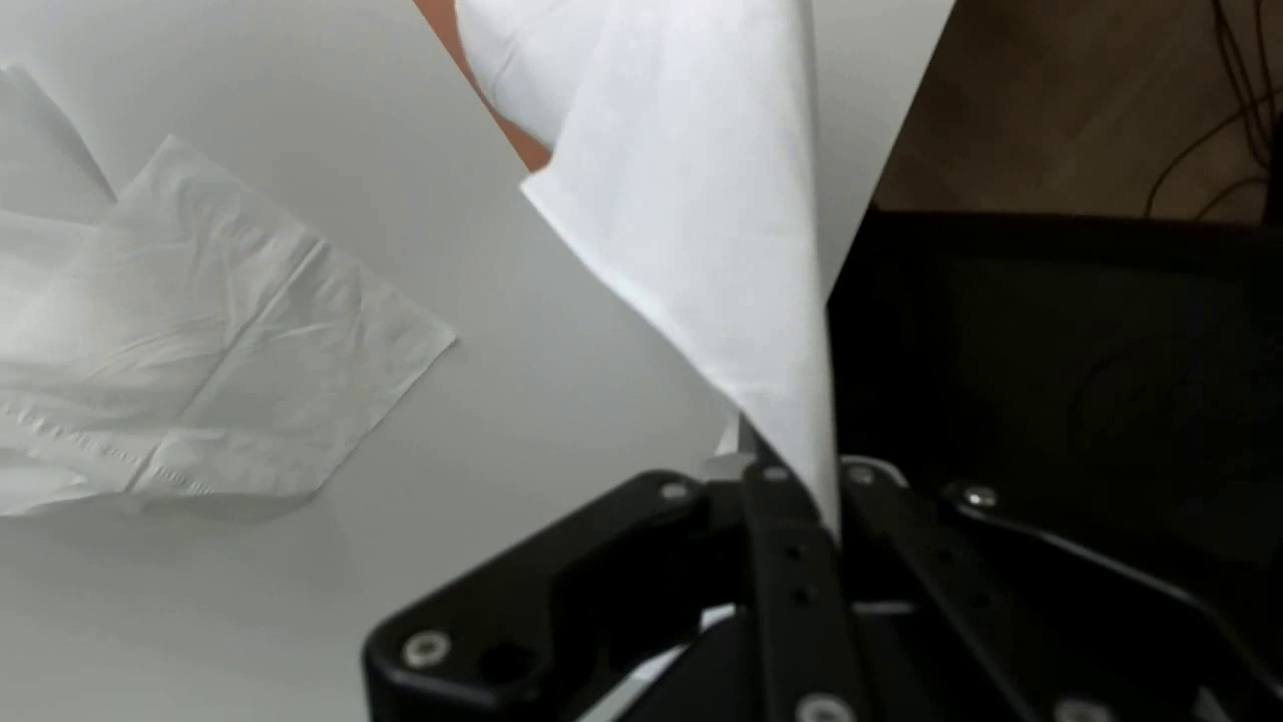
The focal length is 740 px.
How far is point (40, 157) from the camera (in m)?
0.420
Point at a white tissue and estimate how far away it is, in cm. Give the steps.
Position in the image: (216, 352)
Edges: (61, 500), (308, 228)
Apparent size = sqrt((308 - 61)**2 + (500 - 228)**2) = 367 px
Real size ~ 23.1 cm
Depth = focal length * real size / apparent size = 740 * 23.1 / 367 = 46.6 cm
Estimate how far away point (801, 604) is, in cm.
8.8
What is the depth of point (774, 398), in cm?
13.7
